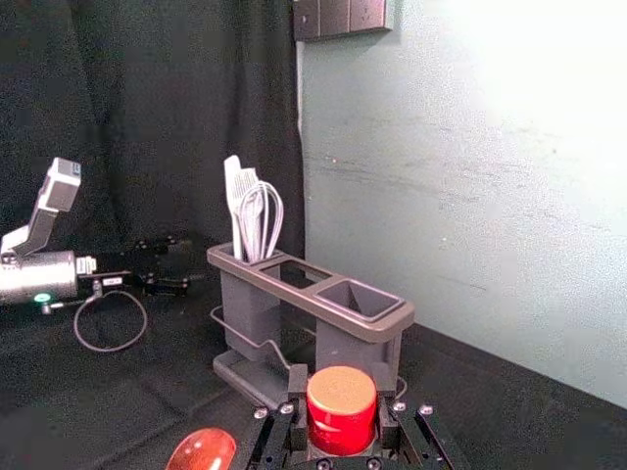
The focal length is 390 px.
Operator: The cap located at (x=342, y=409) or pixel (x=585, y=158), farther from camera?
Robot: pixel (x=585, y=158)
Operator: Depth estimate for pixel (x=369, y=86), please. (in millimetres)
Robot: 888 mm
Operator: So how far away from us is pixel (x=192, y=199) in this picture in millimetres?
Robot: 1007 mm
